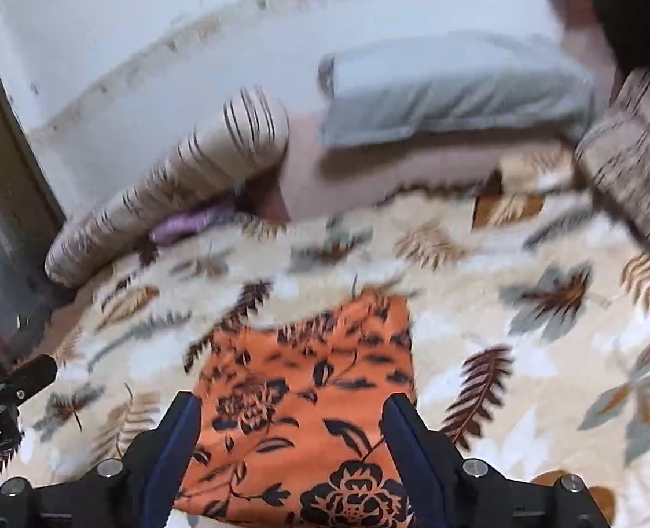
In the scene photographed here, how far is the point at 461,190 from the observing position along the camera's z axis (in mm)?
650

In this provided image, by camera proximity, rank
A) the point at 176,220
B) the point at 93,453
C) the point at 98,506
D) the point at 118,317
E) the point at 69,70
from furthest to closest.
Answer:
the point at 69,70, the point at 176,220, the point at 118,317, the point at 93,453, the point at 98,506

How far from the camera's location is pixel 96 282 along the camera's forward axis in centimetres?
82.1

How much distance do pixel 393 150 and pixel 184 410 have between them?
691 mm

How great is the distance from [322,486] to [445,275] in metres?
0.355

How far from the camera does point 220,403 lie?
0.336m

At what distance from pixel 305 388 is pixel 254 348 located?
0.118m

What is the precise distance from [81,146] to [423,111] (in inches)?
47.28

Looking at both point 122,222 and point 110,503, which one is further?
point 122,222

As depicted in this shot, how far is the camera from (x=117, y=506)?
0.188 feet

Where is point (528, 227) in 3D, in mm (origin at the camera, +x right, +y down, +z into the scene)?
(355, -72, 547)

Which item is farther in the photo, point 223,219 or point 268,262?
point 223,219

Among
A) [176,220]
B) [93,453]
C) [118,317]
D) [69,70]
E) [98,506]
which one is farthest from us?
[69,70]

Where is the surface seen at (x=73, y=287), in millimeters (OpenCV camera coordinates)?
(-752, 53, 878)

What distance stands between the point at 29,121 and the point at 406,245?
143.6cm

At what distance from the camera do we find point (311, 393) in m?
0.309

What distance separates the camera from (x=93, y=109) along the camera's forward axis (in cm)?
99.2

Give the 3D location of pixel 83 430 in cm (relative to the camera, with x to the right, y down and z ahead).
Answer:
(-35.1, 23.7, 38.9)

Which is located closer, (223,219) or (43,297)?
(223,219)

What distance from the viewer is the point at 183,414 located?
9.8cm

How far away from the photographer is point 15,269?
0.904 m

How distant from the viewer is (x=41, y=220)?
3.409 ft

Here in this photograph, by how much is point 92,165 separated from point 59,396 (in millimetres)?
984
